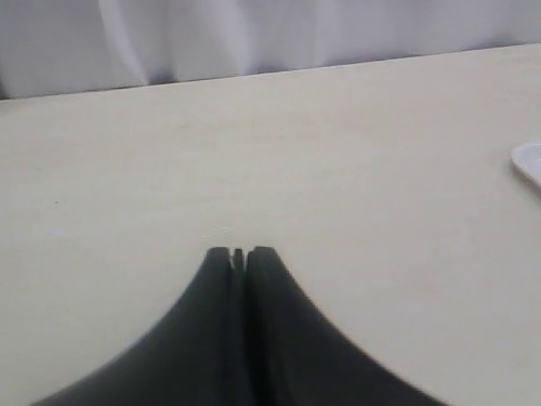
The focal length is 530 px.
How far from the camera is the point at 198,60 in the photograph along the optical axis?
25.86 inches

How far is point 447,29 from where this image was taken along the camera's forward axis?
69.2 cm

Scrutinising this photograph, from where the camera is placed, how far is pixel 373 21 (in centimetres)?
66.9

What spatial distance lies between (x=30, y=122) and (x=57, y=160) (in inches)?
4.14

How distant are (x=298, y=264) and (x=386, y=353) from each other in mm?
92

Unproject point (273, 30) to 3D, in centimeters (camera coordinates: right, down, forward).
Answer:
(0.3, -21.5, 65.4)

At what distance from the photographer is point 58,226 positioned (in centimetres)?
44.2

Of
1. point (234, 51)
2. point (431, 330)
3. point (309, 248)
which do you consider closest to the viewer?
point (431, 330)

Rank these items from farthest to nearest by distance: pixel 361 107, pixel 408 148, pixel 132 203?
pixel 361 107 → pixel 408 148 → pixel 132 203

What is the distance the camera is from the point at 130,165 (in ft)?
1.69

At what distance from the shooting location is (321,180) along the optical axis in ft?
1.58

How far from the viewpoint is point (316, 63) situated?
69.1 cm

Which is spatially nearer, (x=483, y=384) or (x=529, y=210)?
(x=483, y=384)

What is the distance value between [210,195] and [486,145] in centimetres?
26.5

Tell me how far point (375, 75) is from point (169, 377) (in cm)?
63.4

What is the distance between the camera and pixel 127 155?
0.53 metres

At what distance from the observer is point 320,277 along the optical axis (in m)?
0.38

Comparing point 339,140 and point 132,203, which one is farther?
point 339,140

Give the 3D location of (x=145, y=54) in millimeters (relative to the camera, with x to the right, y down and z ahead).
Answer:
(-154, -182, 642)

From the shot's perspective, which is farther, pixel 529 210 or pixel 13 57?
pixel 13 57

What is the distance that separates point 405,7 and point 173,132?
33.6 cm

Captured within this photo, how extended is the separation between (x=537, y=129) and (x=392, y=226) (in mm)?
217

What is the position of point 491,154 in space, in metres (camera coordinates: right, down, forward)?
(0.203, -0.045, 0.501)
